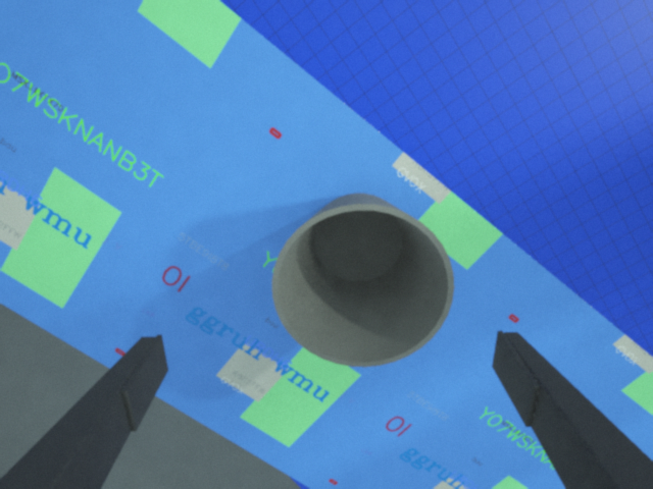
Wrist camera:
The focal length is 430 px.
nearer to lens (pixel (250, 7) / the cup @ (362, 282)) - Pixel (250, 7)
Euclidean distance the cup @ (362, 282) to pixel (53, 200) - 0.21 m
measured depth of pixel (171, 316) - 0.31 m
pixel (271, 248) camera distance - 0.29 m
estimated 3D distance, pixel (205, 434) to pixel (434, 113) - 1.61 m
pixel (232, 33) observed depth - 0.24 m
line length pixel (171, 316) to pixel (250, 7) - 0.21 m
